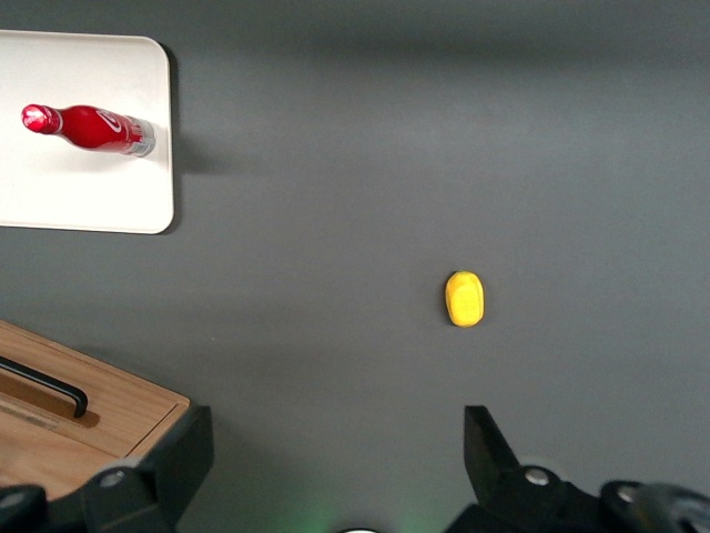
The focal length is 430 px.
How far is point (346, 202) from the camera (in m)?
0.610
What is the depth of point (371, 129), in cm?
59.0
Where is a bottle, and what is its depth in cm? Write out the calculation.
Location: (92, 128)
Edge pixels: (83, 148), (93, 107)
Span in pixels = √((93 − 83)² + (148 − 107)²) = 42 px
Physical span ≈ 4.8 cm
Distance from the camera = focal length × physical span / span in pixels = 430 × 4.8 / 42 = 49.1 cm
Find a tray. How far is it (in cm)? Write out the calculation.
Location: (60, 185)
Edge pixels: (86, 34), (86, 230)
Span in pixels = 230 − 34 = 196 px
Physical span ≈ 26.9 cm
Distance from the camera = focal length × physical span / span in pixels = 430 × 26.9 / 196 = 59.0 cm
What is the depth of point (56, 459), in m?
0.474
